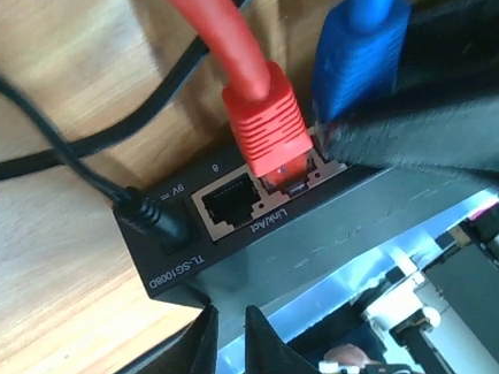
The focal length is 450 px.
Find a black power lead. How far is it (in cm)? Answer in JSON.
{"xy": [150, 216], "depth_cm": 9.0}
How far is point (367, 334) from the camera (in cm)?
104.3
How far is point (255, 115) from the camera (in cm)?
8.0
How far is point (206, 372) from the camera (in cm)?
9.7
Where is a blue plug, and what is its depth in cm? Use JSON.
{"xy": [362, 38], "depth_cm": 6.4}
